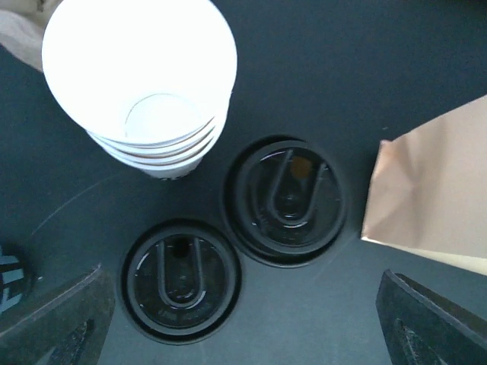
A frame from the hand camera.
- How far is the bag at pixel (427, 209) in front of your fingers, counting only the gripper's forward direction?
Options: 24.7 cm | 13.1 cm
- 13.1 cm
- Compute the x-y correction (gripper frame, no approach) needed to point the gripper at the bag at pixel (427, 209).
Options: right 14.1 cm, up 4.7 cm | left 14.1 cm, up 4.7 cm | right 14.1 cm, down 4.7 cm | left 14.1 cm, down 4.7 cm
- right 14.1 cm, down 4.7 cm
